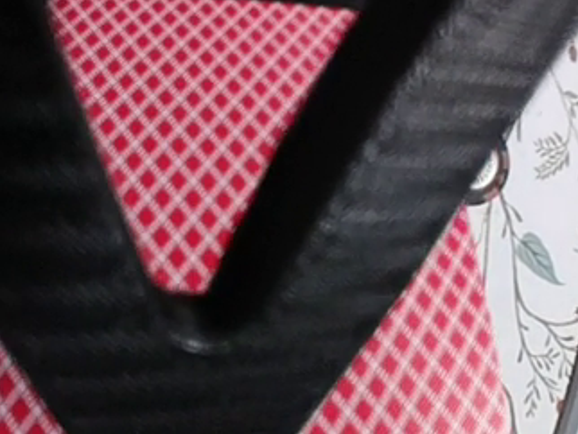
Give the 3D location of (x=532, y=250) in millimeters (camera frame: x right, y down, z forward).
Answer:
(113, 15, 268)

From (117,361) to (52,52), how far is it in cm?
2.0

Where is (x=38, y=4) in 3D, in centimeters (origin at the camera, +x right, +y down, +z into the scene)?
(-1.2, -1.1, 2.7)

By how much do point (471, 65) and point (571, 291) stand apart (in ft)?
0.903

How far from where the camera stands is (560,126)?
27.2 centimetres

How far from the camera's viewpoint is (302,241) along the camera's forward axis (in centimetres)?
3.8

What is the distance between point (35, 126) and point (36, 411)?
0.135 ft

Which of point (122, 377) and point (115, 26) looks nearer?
point (122, 377)

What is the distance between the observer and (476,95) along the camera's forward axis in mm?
35

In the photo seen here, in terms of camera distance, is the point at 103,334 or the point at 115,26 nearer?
the point at 103,334

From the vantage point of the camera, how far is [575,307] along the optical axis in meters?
0.275

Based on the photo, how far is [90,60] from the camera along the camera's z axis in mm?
78

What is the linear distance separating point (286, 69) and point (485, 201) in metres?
0.199

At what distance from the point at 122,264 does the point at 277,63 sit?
54 mm

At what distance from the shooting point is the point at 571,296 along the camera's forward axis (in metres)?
0.274

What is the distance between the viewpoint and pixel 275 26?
8.5cm

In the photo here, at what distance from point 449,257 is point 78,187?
0.179ft

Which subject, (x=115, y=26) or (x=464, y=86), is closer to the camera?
(x=464, y=86)

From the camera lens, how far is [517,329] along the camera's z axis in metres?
0.267

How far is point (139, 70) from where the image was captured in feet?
0.258

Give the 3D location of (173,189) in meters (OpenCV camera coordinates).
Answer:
(-0.014, -0.003, 0.073)
